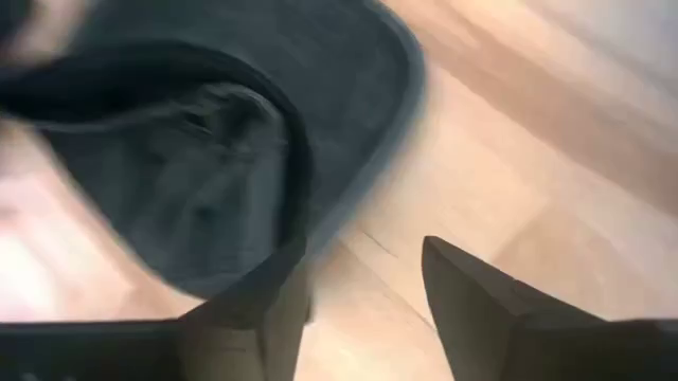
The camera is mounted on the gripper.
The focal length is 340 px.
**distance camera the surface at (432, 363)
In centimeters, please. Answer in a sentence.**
Looking through the camera, the surface at (432, 363) is about 19.4 cm away.

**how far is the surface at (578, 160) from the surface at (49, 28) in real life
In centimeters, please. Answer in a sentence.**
The vector from the surface at (49, 28) to the surface at (578, 160) has a length of 38.9 cm.

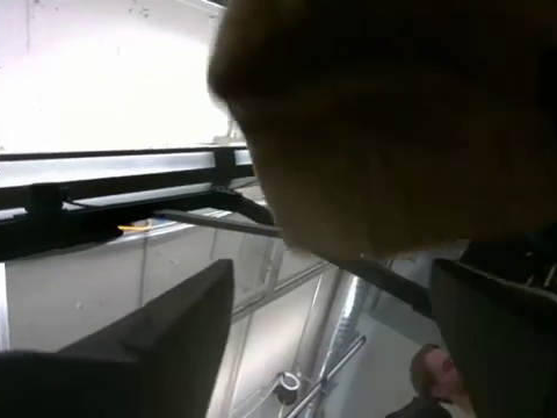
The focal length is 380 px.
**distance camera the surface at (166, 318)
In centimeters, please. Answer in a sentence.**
Looking through the camera, the surface at (166, 318) is about 6.9 cm away.

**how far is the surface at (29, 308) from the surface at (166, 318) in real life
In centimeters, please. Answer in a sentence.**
The vector from the surface at (166, 318) to the surface at (29, 308) has a length of 259.2 cm.

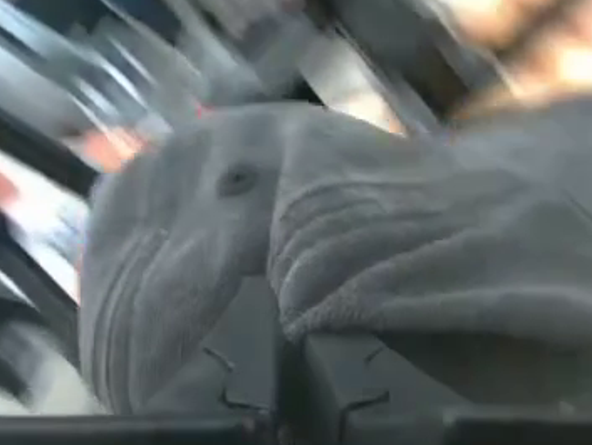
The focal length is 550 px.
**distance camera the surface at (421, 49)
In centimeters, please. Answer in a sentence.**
Looking through the camera, the surface at (421, 49) is about 65.3 cm away.

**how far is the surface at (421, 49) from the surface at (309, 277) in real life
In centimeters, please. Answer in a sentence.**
The vector from the surface at (309, 277) to the surface at (421, 49) has a length of 60.8 cm.

